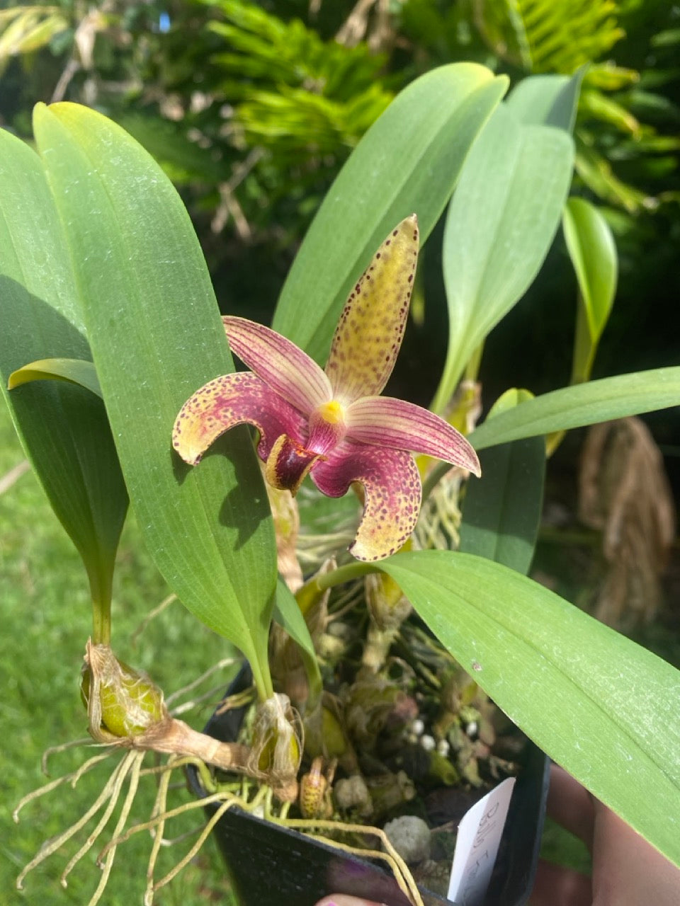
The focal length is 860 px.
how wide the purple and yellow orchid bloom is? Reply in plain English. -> Maybe 72mm.
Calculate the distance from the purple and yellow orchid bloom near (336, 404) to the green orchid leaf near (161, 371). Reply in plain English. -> Looks like 50mm.
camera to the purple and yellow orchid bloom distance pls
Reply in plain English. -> Around 236mm.
